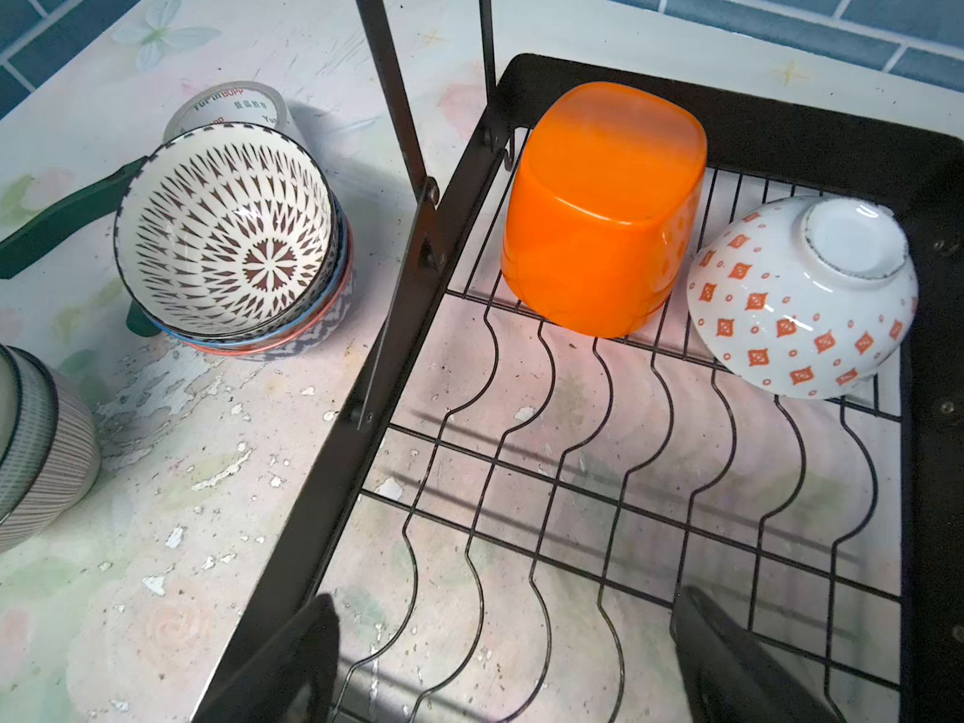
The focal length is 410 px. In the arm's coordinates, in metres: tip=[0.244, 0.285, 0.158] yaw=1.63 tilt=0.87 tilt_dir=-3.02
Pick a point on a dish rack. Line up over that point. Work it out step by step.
Dish rack: pixel (437, 478)
Where the gripper would land: (518, 584)
Error right in the image ≈ -0.048 m
Error up in the image ≈ 0.055 m
Image right, in the arm's axes = (cos(yaw), sin(yaw)) = (cos(1.63), sin(1.63)) = (-0.059, 0.998)
Image up, in the arm's axes = (-sin(yaw), cos(yaw)) = (-0.998, -0.059)
Move = error right × image right + error up × image up = -0.048 × (-0.059, 0.998) + 0.055 × (-0.998, -0.059) = (-0.052, -0.051) m
New position = tip + move = (0.244, 0.285) + (-0.052, -0.051) = (0.192, 0.234) m
Distance to move = √((-0.052)² + (-0.051)²) = 0.073 m
Lined up before moving (within 0.02 m)? 0.073 ≥ 0.02, so no
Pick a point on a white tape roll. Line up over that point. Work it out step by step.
White tape roll: pixel (248, 101)
Where the gripper would land: (518, 584)
Error right in the image ≈ -0.209 m
Error up in the image ≈ 0.331 m
Image right, in the arm's axes = (cos(yaw), sin(yaw)) = (cos(1.63), sin(1.63)) = (-0.059, 0.998)
Image up, in the arm's axes = (-sin(yaw), cos(yaw)) = (-0.998, -0.059)
Move = error right × image right + error up × image up = -0.209 × (-0.059, 0.998) + 0.331 × (-0.998, -0.059) = (-0.318, -0.228) m
New position = tip + move = (0.244, 0.285) + (-0.318, -0.228) = (-0.074, 0.057) m
Distance to move = √((-0.318)² + (-0.228)²) = 0.391 m
Lined up before moving (within 0.02 m)? 0.391 ≥ 0.02, so no
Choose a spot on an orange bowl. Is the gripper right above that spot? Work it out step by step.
Orange bowl: pixel (606, 191)
Where the gripper would land: (518, 584)
Error right in the image ≈ 0.049 m
Error up in the image ≈ 0.160 m
Image right, in the arm's axes = (cos(yaw), sin(yaw)) = (cos(1.63), sin(1.63)) = (-0.059, 0.998)
Image up, in the arm's axes = (-sin(yaw), cos(yaw)) = (-0.998, -0.059)
Move = error right × image right + error up × image up = 0.049 × (-0.059, 0.998) + 0.160 × (-0.998, -0.059) = (-0.163, 0.039) m
New position = tip + move = (0.244, 0.285) + (-0.163, 0.039) = (0.081, 0.324) m
Distance to move = √((-0.163)² + 0.039²) = 0.168 m
Lined up (within 0.02 m)? 0.168 ≥ 0.02, so no
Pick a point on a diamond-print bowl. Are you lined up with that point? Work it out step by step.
Diamond-print bowl: pixel (802, 284)
Where the gripper would land: (518, 584)
Error right in the image ≈ 0.147 m
Error up in the image ≈ 0.130 m
Image right, in the arm's axes = (cos(yaw), sin(yaw)) = (cos(1.63), sin(1.63)) = (-0.059, 0.998)
Image up, in the arm's axes = (-sin(yaw), cos(yaw)) = (-0.998, -0.059)
Move = error right × image right + error up × image up = 0.147 × (-0.059, 0.998) + 0.130 × (-0.998, -0.059) = (-0.138, 0.139) m
New position = tip + move = (0.244, 0.285) + (-0.138, 0.139) = (0.106, 0.424) m
Distance to move = √((-0.138)² + 0.139²) = 0.196 m
Lined up (within 0.02 m)? 0.196 ≥ 0.02, so no
